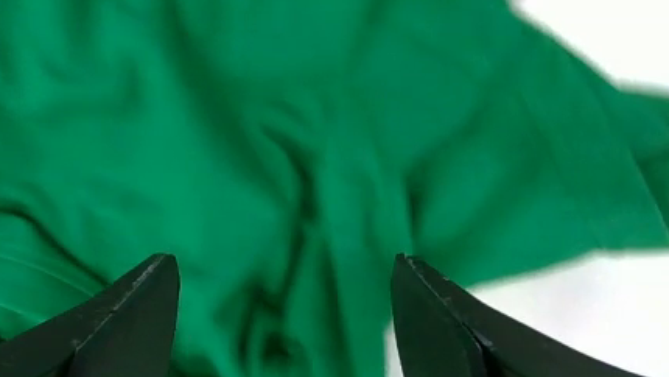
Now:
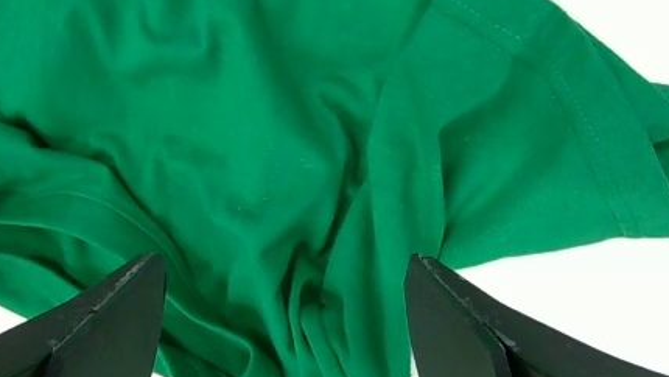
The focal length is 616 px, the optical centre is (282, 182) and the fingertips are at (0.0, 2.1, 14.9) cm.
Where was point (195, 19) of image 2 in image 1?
[104, 49]
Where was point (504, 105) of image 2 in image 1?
[472, 130]
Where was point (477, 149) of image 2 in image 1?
[444, 176]
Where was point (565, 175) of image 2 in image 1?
[541, 196]
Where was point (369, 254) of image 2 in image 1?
[333, 300]
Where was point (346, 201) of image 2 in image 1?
[301, 239]
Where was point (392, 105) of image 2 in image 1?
[346, 136]
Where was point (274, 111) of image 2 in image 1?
[210, 146]
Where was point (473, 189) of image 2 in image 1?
[443, 218]
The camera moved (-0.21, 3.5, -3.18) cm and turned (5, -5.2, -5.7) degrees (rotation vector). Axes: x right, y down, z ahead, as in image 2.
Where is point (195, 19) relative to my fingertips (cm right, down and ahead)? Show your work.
Same point in image 1: (104, 49)
Lens distortion: small
With the camera's turn undone = (104, 49) rotated by (-5, 5.2, 5.7) degrees = (176, 93)
Shift in y = 93 - 19 = 74 px
Pixels from centre = 93 - 182 = -89 px
Depth = (focal length * move down - pixels from centre * move ahead) / shift = (616 * 3.5 - (-89) * (-3.18)) / 74 = (2156 - 283.02) / 74 = 1872.98 / 74 = 25.3 cm
Right of the camera = (x - centre x) * depth / focal length = (195 - 282) * 25.3 / 616 = -3.6 cm
Down from the camera = (y - centre y) * depth / focal length = (19 - 182) * 25.3 / 616 = -6.7 cm
From the fingertips = (right, down, depth) - fingertips = (-3.6, -6.7, 25.3) - (0.0, 2.1, 14.9) = (-3.6, -8.8, 10.4) cm
Between the fingers? no
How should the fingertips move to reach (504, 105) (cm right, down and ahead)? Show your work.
Same point in image 1: (472, 130)
Lens distortion: small
With the camera's turn undone = (472, 130) rotated by (-5, 5.2, 5.7) degrees = (536, 206)
Shift in y = 206 - 105 = 101 px
Pixels from centre = 206 - 182 = 24 px
Depth = (focal length * move down - pixels from centre * move ahead) / shift = (616 * 3.5 - 24 * (-3.18)) / 101 = (2156 - (-76.32)) / 101 = 2232.32 / 101 = 22.1 cm
Right of the camera = (x - centre x) * depth / focal length = (504 - 282) * 22.1 / 616 = 8.0 cm
Down from the camera = (y - centre y) * depth / focal length = (105 - 182) * 22.1 / 616 = -2.8 cm
From the fingertips = (right, down, depth) - fingertips = (8.0, -2.8, 22.1) - (0.0, 2.1, 14.9) = (8.0, -4.9, 7.2) cm
Between the fingers? no
